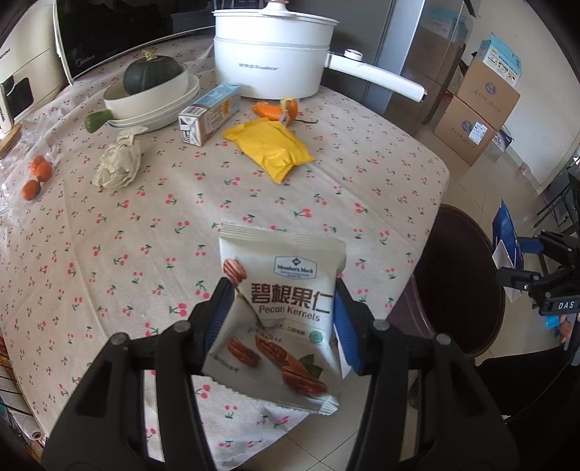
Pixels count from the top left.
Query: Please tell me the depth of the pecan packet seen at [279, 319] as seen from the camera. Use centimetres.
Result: 12 cm
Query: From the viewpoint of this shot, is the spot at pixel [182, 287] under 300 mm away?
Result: Yes
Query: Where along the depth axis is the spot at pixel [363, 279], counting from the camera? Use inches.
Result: 8 in
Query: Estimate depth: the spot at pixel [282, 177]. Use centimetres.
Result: 24 cm
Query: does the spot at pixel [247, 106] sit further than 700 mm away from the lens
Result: No
